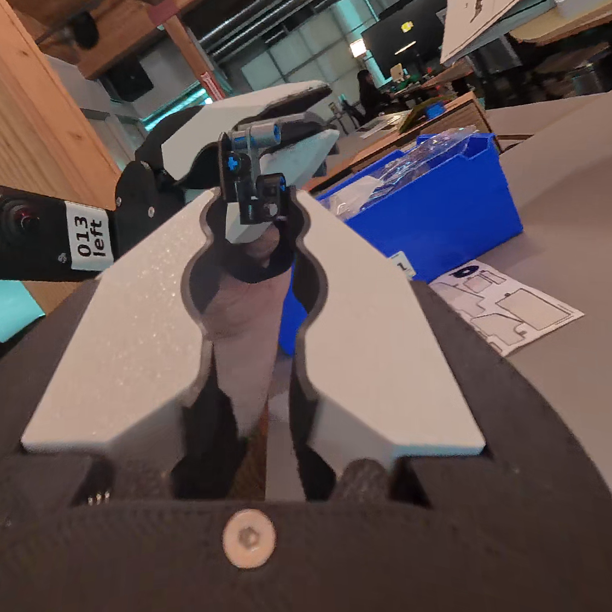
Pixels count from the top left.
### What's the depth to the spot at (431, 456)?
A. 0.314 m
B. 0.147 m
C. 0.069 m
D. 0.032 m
C. 0.069 m

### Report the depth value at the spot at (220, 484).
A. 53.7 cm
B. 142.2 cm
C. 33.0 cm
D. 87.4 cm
C. 33.0 cm

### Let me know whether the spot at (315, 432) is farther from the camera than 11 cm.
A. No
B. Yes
A. No

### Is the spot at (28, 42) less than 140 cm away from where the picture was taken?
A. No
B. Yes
B. Yes

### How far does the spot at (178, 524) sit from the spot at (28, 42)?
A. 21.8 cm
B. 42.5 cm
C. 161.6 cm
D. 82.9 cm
D. 82.9 cm

